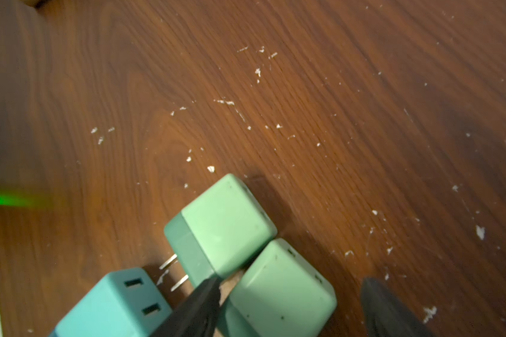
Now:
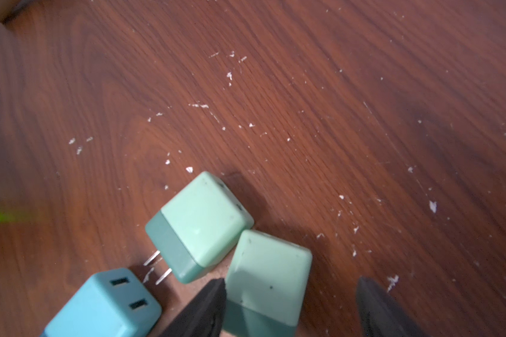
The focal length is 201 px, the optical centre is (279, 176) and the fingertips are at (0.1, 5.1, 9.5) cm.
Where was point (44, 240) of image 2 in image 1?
[61, 229]
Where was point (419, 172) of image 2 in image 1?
[465, 192]
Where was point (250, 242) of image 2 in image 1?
[275, 258]
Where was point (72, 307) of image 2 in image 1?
[84, 307]
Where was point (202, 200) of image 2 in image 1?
[225, 205]
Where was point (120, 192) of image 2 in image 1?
[138, 187]
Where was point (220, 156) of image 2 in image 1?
[244, 157]
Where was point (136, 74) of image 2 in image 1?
[162, 65]
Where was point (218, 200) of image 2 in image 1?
[242, 206]
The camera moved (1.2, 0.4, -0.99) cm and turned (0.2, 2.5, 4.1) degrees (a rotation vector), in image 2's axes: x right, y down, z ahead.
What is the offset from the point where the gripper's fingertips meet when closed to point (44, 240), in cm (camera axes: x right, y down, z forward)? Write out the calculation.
Same point in image 1: (61, 229)
Lens distortion: small
Corrected for the turn = (61, 229) rotated by (-0.2, -2.5, -4.1) degrees = (45, 249)
Shift in y = 249 − 240 = 9 px, too small to triangulate
Estimated depth ≈ 14.8 cm
Right of the camera ≈ -17.3 cm
Down from the camera ≈ 4.4 cm
Offset = (right, down, depth) − fingertips = (-17.3, 4.4, 14.8) − (0.1, 5.1, 9.5) = (-17.4, -0.7, 5.3) cm
Would closing now pinch that exact spot? no
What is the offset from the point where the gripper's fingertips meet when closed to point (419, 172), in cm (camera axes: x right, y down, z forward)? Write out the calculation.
Same point in image 1: (465, 192)
Lens distortion: small
Corrected for the turn = (465, 192) rotated by (-0.2, -2.5, -4.1) degrees = (450, 180)
Shift in x = 450 − 419 = 31 px
Pixels from centre = 450 − 279 = 171 px
Depth = (focal length × move right − pixels from centre × move ahead) / shift = (201 × 1.2 − 171 × (-0.99)) / 31 = (241.2 − (-169.29)) / 31 = 410.49 / 31 = 13.2 cm
Right of the camera = (x − centre x) × depth / focal length = (419 − 279) × 13.2 / 201 = 9.2 cm
Down from the camera = (y − centre y) × depth / focal length = (172 − 176) × 13.2 / 201 = -0.3 cm
Offset = (right, down, depth) − fingertips = (9.2, -0.3, 13.2) − (0.1, 5.1, 9.5) = (9.1, -5.4, 3.7) cm
Would closing now pinch that exact spot? no
